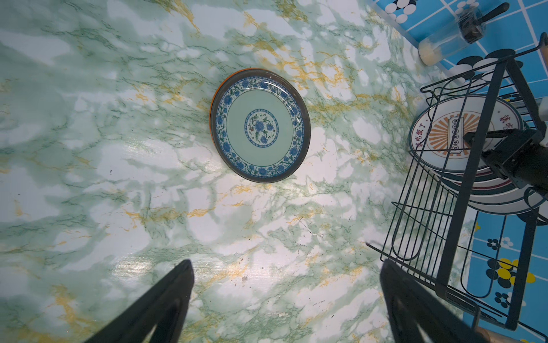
From the camera's viewpoint, the closer of pixel 442,150 and pixel 86,273 is pixel 86,273.
The estimated depth of pixel 201,83 from the camera is 0.276 m.
In camera coordinates, pixel 282,216 has a depth of 0.333 m.
The range from the camera to pixel 365,316 is 0.428 m.
The difference in camera distance, pixel 363,141 minus pixel 116,183, is 0.177 m.
The 3D distance between pixel 116,183 and pixel 442,150 comes to 0.597 m.
